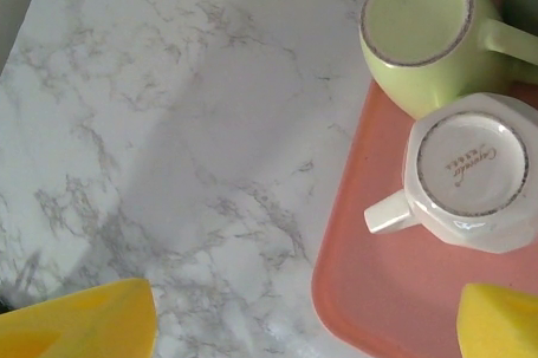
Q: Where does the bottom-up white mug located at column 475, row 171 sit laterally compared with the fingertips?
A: right 72 millimetres
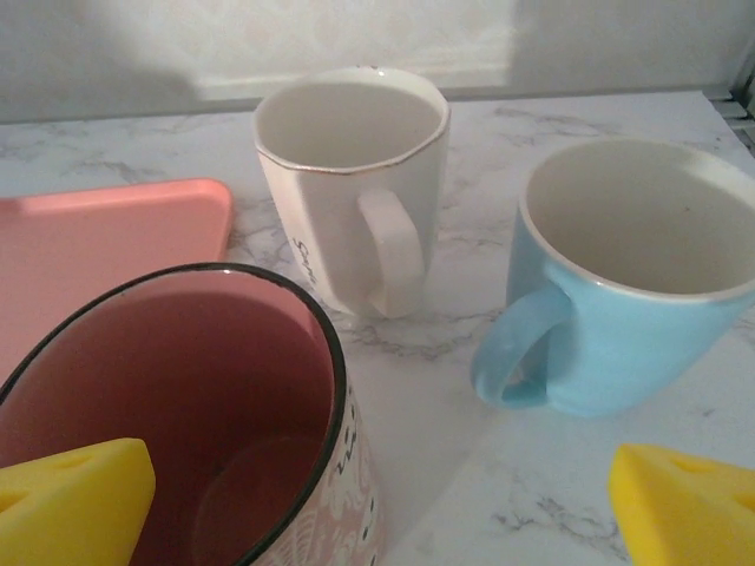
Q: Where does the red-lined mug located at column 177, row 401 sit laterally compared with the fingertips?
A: left 72 millimetres
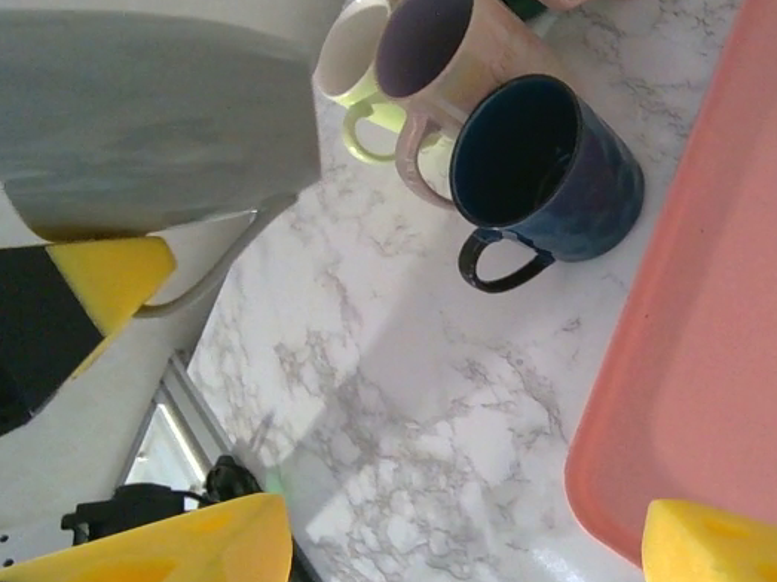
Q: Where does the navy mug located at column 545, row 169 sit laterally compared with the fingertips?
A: right 51 millimetres
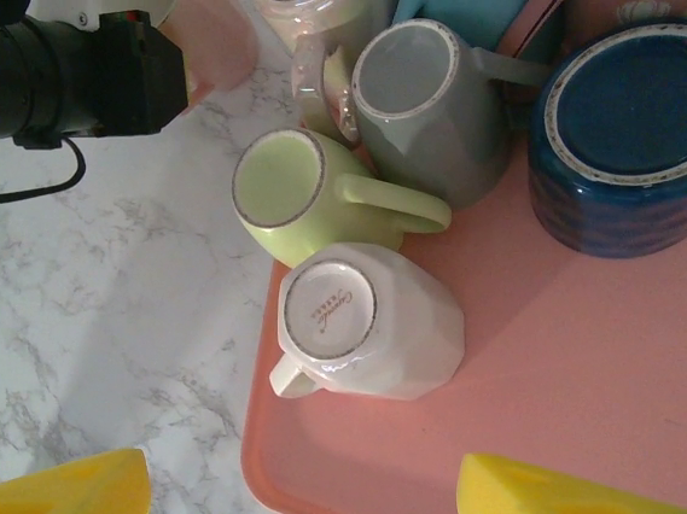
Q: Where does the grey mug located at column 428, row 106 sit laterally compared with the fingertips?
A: right 56 millimetres
